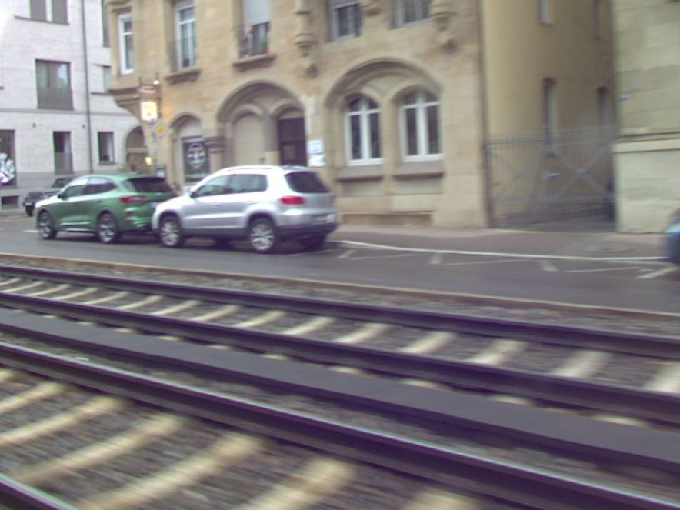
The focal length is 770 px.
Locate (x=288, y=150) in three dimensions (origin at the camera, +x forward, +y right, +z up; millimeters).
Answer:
(21284, -1436, 2849)

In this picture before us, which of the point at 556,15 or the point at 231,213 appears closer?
the point at 231,213

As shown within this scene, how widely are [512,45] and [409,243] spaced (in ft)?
19.0

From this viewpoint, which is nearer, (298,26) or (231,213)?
(231,213)

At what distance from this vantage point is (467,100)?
16.9m

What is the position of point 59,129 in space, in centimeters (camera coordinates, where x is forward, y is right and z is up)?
(3888, -1473, 636)

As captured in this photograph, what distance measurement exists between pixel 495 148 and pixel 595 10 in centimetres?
890

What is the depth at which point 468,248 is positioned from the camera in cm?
1502

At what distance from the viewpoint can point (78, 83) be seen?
3972 cm

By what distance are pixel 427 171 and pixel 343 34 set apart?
408cm

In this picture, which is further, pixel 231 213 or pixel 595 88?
pixel 595 88

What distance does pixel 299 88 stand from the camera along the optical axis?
1959cm

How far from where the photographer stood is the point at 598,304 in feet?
27.7

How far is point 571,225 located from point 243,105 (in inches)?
363

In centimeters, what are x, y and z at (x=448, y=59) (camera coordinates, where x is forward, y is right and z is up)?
(1709, 240, 423)

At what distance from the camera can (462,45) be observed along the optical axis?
1683 centimetres

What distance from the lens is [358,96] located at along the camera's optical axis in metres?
18.9

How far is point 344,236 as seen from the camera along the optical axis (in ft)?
57.4

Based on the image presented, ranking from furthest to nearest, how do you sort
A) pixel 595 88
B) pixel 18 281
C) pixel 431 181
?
pixel 595 88 → pixel 431 181 → pixel 18 281

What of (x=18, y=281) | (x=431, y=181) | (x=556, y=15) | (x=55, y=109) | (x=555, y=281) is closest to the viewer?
(x=555, y=281)

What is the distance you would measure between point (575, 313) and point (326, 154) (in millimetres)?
12803

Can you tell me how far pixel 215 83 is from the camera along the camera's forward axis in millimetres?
21362

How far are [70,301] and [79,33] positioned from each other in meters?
33.9
